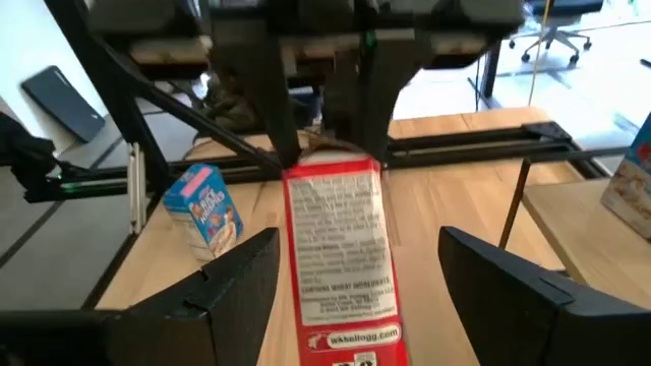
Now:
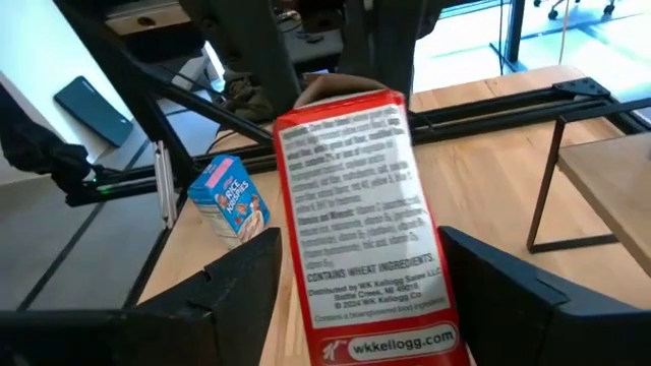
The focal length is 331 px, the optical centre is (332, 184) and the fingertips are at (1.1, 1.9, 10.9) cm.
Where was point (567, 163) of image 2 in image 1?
[530, 201]
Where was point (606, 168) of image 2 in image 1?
[565, 210]
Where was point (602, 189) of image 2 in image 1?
[560, 229]
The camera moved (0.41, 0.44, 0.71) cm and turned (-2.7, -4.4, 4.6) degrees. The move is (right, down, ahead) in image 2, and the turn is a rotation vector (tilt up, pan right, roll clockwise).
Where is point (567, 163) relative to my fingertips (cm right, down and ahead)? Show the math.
In image 1: (530, 201)
Lens distortion: small
Without the rotation = (530, 201) rotated by (2.7, 4.4, -4.6) degrees = (566, 168)
Disparity in y = 168 − 163 = 5 px, too small to triangulate
Depth ≈ 27.6 cm
Right of the camera ≈ 19.8 cm
Down from the camera ≈ -1.8 cm
Offset = (right, down, depth) − fingertips = (19.8, -1.8, 27.6) − (1.1, 1.9, 10.9) = (18.7, -3.7, 16.7) cm
Between the fingers? no
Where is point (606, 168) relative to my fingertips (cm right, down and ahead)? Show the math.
In image 1: (565, 210)
Lens distortion: small
Without the rotation = (565, 210) rotated by (2.7, 4.4, -4.6) degrees = (606, 175)
Disparity in y = 175 − 168 = 7 px, too small to triangulate
Depth ≈ 26.1 cm
Right of the camera ≈ 21.9 cm
Down from the camera ≈ -1.3 cm
Offset = (right, down, depth) − fingertips = (21.9, -1.3, 26.1) − (1.1, 1.9, 10.9) = (20.8, -3.2, 15.2) cm
Between the fingers? no
